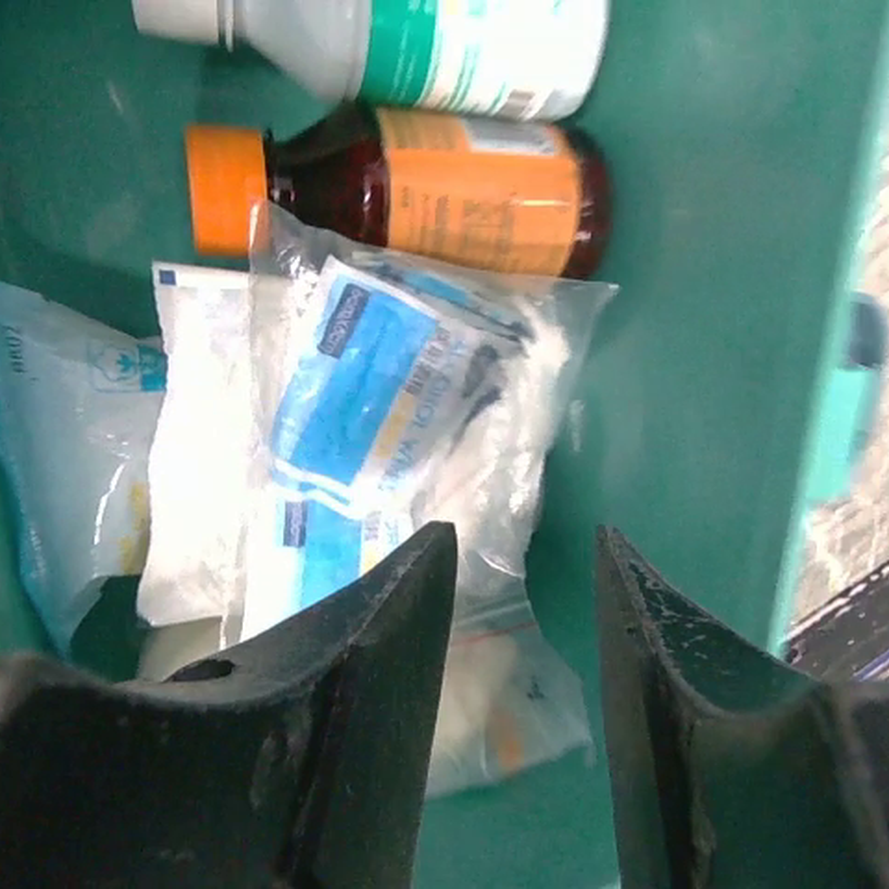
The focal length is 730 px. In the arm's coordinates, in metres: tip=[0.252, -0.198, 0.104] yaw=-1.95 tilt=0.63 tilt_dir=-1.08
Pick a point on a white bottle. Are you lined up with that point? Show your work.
White bottle: at (513, 60)
Going straight down, the gripper lands at: (484, 460)
Error right in the picture ≈ 0.015 m
Error up in the picture ≈ 0.093 m
Picture right, in the arm's axes = (cos(yaw), sin(yaw)) = (cos(-1.95), sin(-1.95)) = (-0.370, -0.929)
Picture up, in the arm's axes = (-sin(yaw), cos(yaw)) = (0.929, -0.370)
Move = error right × picture right + error up × picture up = 0.015 × (-0.370, -0.929) + 0.093 × (0.929, -0.370) = (0.081, -0.048) m
Goal = tip + move = (0.252, -0.198) + (0.081, -0.048) = (0.333, -0.246) m
Distance to move = √(0.081² + (-0.048)²) = 0.094 m
Lined up (within 0.02 m)? 0.094 ≥ 0.02, so no
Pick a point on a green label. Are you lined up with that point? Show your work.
Green label: at (402, 26)
Going straight down, the gripper lands at: (484, 460)
Error right in the picture ≈ -0.011 m
Error up in the picture ≈ 0.099 m
Picture right, in the arm's axes = (cos(yaw), sin(yaw)) = (cos(-1.95), sin(-1.95)) = (-0.370, -0.929)
Picture up, in the arm's axes = (-sin(yaw), cos(yaw)) = (0.929, -0.370)
Move = error right × picture right + error up × picture up = -0.011 × (-0.370, -0.929) + 0.099 × (0.929, -0.370) = (0.096, -0.026) m
Goal = tip + move = (0.252, -0.198) + (0.096, -0.026) = (0.348, -0.224) m
Distance to move = √(0.096² + (-0.026)²) = 0.099 m
Lined up (within 0.02 m)? 0.099 ≥ 0.02, so no
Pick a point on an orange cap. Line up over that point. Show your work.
Orange cap: at (226, 156)
Going straight down, the gripper lands at: (484, 460)
Error right in the picture ≈ -0.050 m
Error up in the picture ≈ 0.074 m
Picture right, in the arm's axes = (cos(yaw), sin(yaw)) = (cos(-1.95), sin(-1.95)) = (-0.370, -0.929)
Picture up, in the arm's axes = (-sin(yaw), cos(yaw)) = (0.929, -0.370)
Move = error right × picture right + error up × picture up = -0.050 × (-0.370, -0.929) + 0.074 × (0.929, -0.370) = (0.087, 0.019) m
Goal = tip + move = (0.252, -0.198) + (0.087, 0.019) = (0.339, -0.179) m
Distance to move = √(0.087² + 0.019²) = 0.089 m
Already lined up (within 0.02 m)? 0.089 ≥ 0.02, so no
